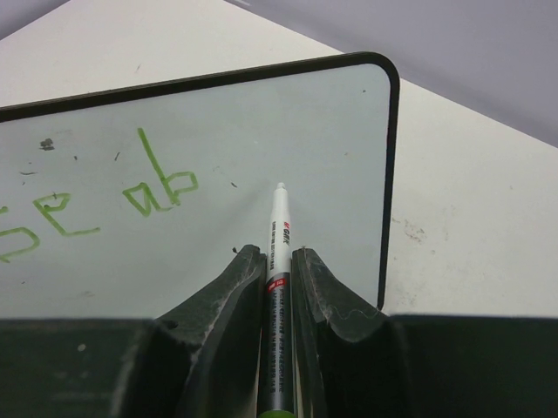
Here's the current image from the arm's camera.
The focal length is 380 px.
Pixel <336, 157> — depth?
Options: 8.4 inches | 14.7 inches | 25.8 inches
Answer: 8.4 inches
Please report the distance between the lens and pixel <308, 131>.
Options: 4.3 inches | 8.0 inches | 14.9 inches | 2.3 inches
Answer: 8.0 inches
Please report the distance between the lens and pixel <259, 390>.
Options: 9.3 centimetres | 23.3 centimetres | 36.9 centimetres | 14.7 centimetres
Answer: 9.3 centimetres
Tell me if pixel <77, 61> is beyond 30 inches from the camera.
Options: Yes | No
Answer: No
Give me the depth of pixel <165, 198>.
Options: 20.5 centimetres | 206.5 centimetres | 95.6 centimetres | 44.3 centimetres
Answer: 20.5 centimetres
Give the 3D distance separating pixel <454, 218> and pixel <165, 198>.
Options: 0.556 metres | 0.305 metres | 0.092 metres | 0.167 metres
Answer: 0.305 metres
